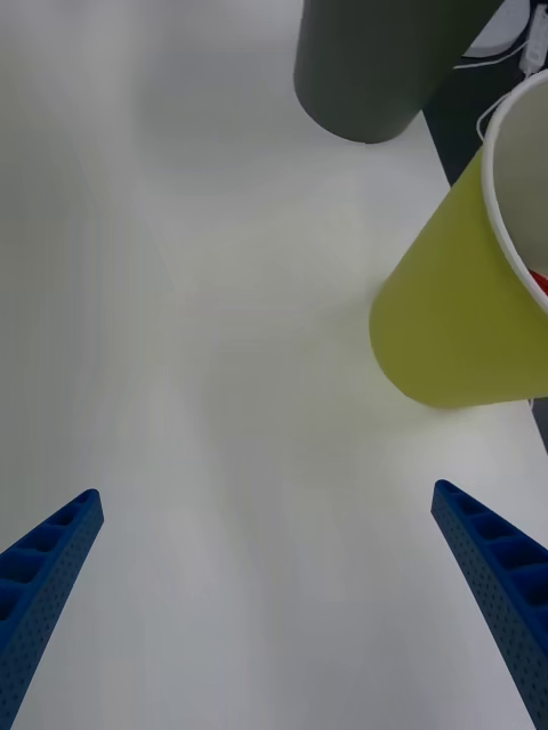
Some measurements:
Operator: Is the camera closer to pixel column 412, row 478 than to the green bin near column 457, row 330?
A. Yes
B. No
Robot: B. No
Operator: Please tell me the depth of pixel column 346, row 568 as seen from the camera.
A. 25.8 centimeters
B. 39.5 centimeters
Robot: B. 39.5 centimeters
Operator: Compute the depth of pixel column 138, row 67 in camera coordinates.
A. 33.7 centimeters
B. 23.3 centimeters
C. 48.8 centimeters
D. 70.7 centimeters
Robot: C. 48.8 centimeters
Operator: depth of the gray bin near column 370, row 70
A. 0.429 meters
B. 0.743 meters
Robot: A. 0.429 meters
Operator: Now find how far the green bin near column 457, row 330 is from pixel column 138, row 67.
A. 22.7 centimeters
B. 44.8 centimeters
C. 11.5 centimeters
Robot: B. 44.8 centimeters
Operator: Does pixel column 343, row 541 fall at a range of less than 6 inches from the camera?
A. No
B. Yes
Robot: A. No
